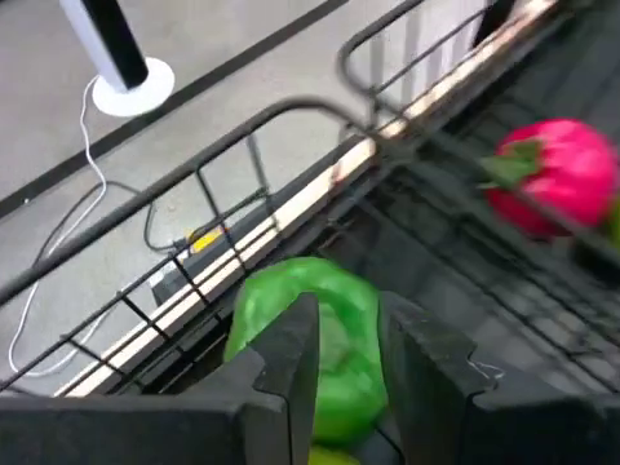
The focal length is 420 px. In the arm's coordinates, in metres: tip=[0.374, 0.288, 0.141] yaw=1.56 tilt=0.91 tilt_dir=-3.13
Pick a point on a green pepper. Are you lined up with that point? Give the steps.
Green pepper: pixel (351, 395)
Going straight down, the gripper lands at: (342, 371)
Gap right in the picture ≈ 0.003 m
Gap up in the picture ≈ -0.008 m
Picture right, in the arm's axes = (cos(yaw), sin(yaw)) = (cos(1.56), sin(1.56)) = (0.011, 1.000)
Picture up, in the arm's axes = (-sin(yaw), cos(yaw)) = (-1.000, 0.011)
Move = gap right × picture right + gap up × picture up = 0.003 × (0.011, 1.000) + (-0.008) × (-1.000, 0.011) = (0.008, 0.003) m
Goal = tip + move = (0.374, 0.288) + (0.008, 0.003) = (0.382, 0.291) m
Distance to move = √(0.008² + 0.003²) = 0.009 m
Lined up (within 0.02 m)? 0.009 < 0.02, so yes
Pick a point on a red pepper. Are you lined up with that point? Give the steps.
Red pepper: pixel (556, 159)
Going straight down, the gripper lands at: (342, 371)
Gap right in the picture ≈ 0.120 m
Gap up in the picture ≈ 0.112 m
Picture right, in the arm's axes = (cos(yaw), sin(yaw)) = (cos(1.56), sin(1.56)) = (0.011, 1.000)
Picture up, in the arm's axes = (-sin(yaw), cos(yaw)) = (-1.000, 0.011)
Move = gap right × picture right + gap up × picture up = 0.120 × (0.011, 1.000) + 0.112 × (-1.000, 0.011) = (-0.111, 0.121) m
Goal = tip + move = (0.374, 0.288) + (-0.111, 0.121) = (0.263, 0.409) m
Distance to move = √((-0.111)² + 0.121²) = 0.164 m
Lined up (within 0.02 m)? 0.164 ≥ 0.02, so no
